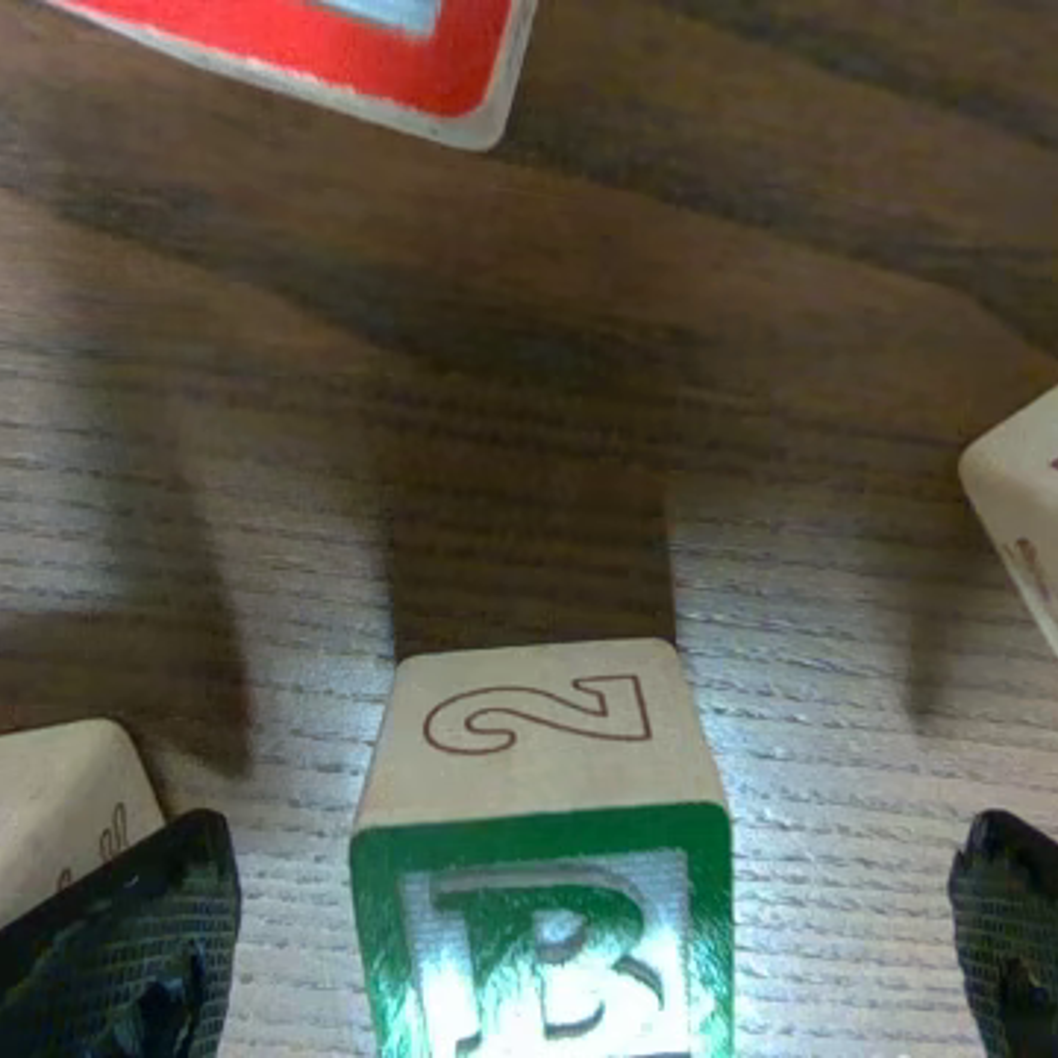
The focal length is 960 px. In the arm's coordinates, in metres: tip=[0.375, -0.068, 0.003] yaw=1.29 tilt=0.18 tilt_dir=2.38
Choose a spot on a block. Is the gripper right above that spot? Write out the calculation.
Block: pixel (545, 824)
Where the gripper would land: (579, 868)
Error right in the picture: about -0.004 m
Error up in the picture: about 0.017 m
Picture right, in the arm's axes = (cos(yaw), sin(yaw)) = (cos(1.29), sin(1.29)) = (0.277, 0.961)
Picture up, in the arm's axes = (-sin(yaw), cos(yaw)) = (-0.961, 0.277)
Move = error right * picture right + error up * picture up = -0.004 * (0.277, 0.961) + 0.017 * (-0.961, 0.277) = (-0.017, 0.001) m
Goal = tip + move = (0.375, -0.068) + (-0.017, 0.001) = (0.358, -0.067) m
Distance to move = sqrt((-0.017)^2 + 0.001^2) = 0.017 m
Lined up (within 0.02 m)? 0.017 < 0.02, so yes
